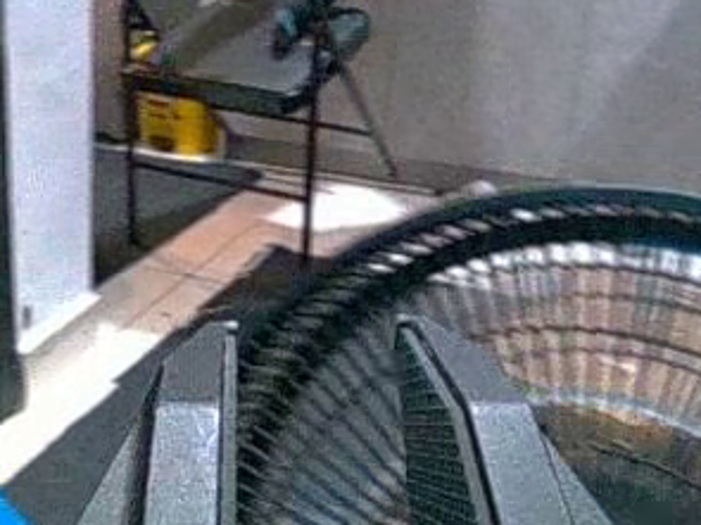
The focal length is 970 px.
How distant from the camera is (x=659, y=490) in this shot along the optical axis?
36.9 centimetres

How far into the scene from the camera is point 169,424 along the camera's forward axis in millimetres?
84

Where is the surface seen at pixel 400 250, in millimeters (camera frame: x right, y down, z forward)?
(18, -5, 379)

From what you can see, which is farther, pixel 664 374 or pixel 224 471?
pixel 664 374

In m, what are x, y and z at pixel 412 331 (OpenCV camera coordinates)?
(0.006, 0.007, 0.105)

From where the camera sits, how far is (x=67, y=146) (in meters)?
1.250

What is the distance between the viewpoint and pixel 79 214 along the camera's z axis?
1309mm

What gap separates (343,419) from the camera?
1.275ft

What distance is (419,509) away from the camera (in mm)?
99

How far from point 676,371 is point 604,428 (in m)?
0.033

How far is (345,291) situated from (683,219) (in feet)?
0.404

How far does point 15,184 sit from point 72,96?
0.514 ft

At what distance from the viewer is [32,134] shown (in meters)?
1.169

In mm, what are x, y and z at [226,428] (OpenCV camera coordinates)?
(-11, 15, 85)

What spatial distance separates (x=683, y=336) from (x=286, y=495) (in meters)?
0.159

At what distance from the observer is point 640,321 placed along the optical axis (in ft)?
1.220

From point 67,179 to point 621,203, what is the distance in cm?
102.9

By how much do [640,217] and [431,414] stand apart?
0.283m

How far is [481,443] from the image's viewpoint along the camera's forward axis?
8.7 cm

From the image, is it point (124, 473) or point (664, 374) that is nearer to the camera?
point (124, 473)
